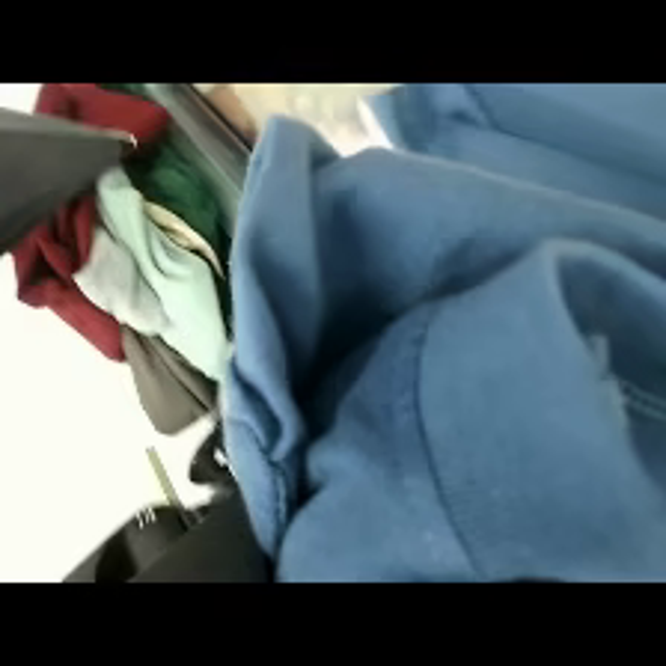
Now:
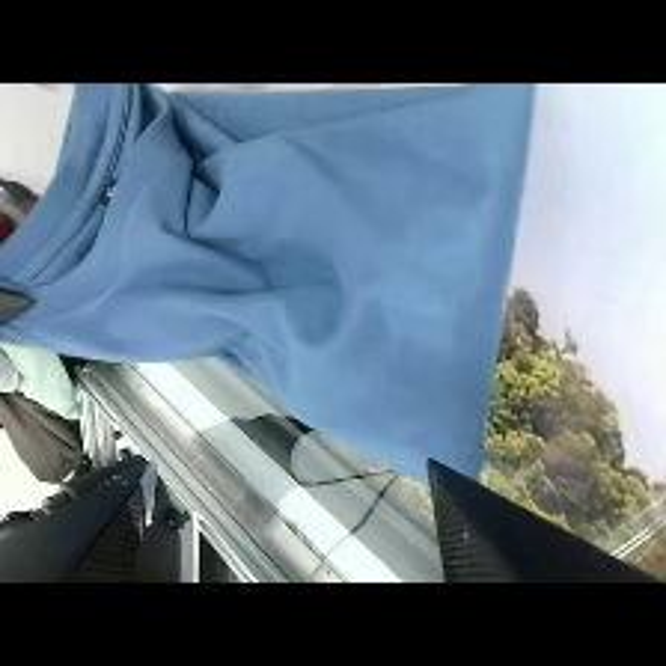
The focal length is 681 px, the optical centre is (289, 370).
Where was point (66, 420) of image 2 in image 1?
[208, 379]
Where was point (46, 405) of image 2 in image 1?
[189, 360]
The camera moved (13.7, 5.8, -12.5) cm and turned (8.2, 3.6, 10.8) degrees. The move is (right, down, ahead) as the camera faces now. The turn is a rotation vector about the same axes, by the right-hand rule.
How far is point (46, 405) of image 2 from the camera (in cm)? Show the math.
Match in image 1: (189, 360)
Lens distortion: small
With the camera's turn undone = (189, 360) rotated by (-8.2, -3.6, -10.8) degrees = (153, 481)
Disparity in x = 153 - 46 = 107 px
Pixels from centre = 153 - 289 = -136 px
Depth = (focal length * move right - pixels from centre * move ahead) / disparity = (681 * 13.7 - (-136) * (-12.5)) / 107 = (9329.7 - 1700) / 107 = 7629.7 / 107 = 71.3 cm
